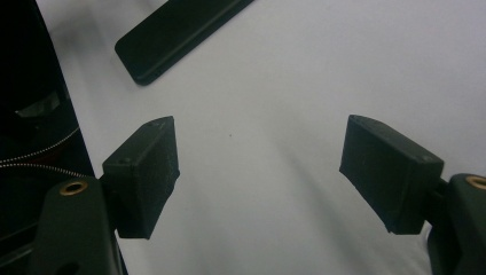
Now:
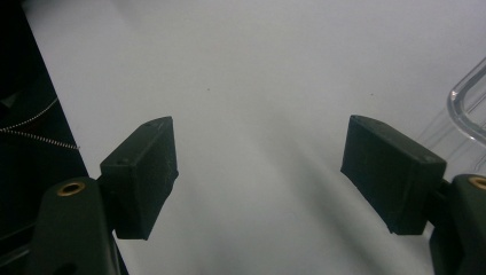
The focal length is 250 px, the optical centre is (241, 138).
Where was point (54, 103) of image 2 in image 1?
[75, 132]
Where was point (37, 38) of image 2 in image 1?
[63, 67]
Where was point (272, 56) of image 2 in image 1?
[295, 105]
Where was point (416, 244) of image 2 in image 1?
out of view
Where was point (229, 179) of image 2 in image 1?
[250, 235]
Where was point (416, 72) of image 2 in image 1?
[448, 135]
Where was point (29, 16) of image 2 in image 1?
[56, 44]
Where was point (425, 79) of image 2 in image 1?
[458, 144]
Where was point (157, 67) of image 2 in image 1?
[179, 106]
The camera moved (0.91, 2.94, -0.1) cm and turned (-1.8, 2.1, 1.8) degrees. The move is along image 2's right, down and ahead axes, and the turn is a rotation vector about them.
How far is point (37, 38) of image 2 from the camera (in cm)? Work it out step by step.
Same point in image 1: (63, 67)
Lens distortion: small
Without the rotation = (63, 67) rotated by (1.8, -2.1, -1.8) degrees = (45, 62)
Disparity in y = 62 - 38 = 24 px
Pixels from centre = 62 - 138 = -76 px
Depth = (focal length · move down - pixels from centre · move ahead) / disparity = (250 · 2.94 - (-76) · (-0.1)) / 24 = (735 - 7.6) / 24 = 727.4 / 24 = 30.3 cm
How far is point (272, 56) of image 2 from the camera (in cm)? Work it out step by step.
Same point in image 1: (295, 105)
Lens distortion: small
Without the rotation = (295, 105) rotated by (1.8, -2.1, -1.8) degrees = (285, 96)
Disparity in y = 96 - 56 = 40 px
Pixels from centre = 96 - 138 = -42 px
Depth = (focal length · move down - pixels from centre · move ahead) / disparity = (250 · 2.94 - (-42) · (-0.1)) / 40 = (735 - 4.2) / 40 = 730.8 / 40 = 18.3 cm
